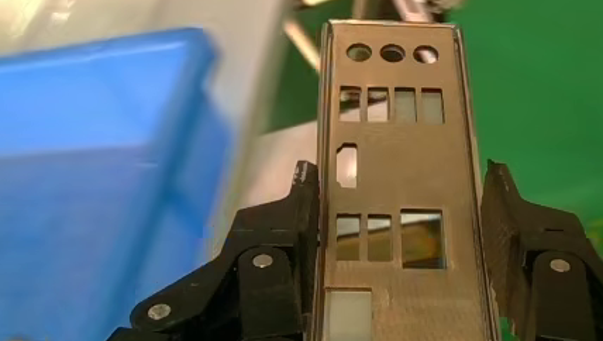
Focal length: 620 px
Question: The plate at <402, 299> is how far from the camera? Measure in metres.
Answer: 0.145 meters

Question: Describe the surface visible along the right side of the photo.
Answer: It is a plain, bright green surface, slightly out of focus.

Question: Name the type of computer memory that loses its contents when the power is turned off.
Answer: Volatile memory, such as RAM

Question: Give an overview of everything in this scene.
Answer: A black two-fingered gripper is around a long metal plate with round and rectangular cutouts. A translucent blue container sits blurred on the left, and a green surface fills the right. Some pale, out-of-focus items are in the background.

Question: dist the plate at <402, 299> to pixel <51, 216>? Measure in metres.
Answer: 0.290 meters

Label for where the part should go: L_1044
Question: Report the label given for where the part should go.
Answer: L_1044

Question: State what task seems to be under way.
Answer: The gripper appears to be picking up or moving a metal panel with cutouts.

